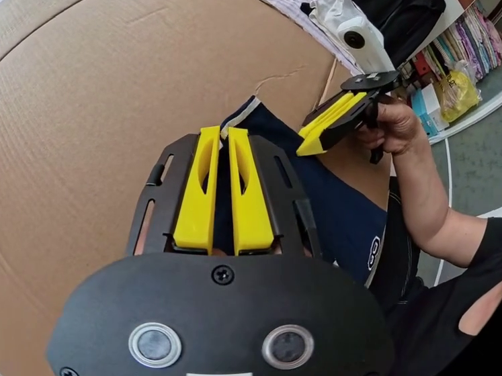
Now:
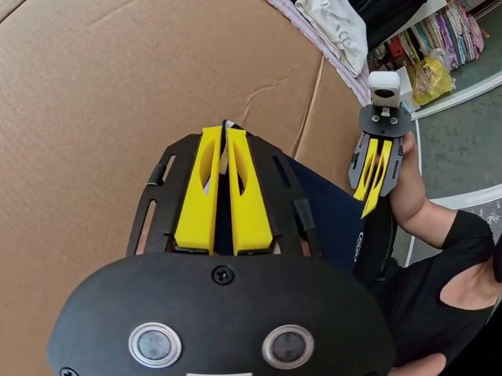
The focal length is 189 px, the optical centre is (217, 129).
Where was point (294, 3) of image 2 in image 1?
[308, 15]
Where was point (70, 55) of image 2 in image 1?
[111, 42]
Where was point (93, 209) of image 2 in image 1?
[109, 155]
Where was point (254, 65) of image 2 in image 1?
[265, 59]
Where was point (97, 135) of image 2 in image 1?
[126, 98]
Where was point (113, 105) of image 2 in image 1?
[142, 78]
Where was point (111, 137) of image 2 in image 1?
[137, 100]
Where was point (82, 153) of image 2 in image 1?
[110, 110]
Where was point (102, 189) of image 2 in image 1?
[121, 139]
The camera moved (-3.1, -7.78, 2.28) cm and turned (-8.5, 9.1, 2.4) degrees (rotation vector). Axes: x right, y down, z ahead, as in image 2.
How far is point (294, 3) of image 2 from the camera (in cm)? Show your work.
Match in image 1: (308, 15)
Lens distortion: too large to triangulate
Depth ≈ 46.7 cm
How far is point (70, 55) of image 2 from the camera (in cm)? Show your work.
Match in image 1: (111, 42)
Lens distortion: too large to triangulate
Depth ≈ 19.4 cm
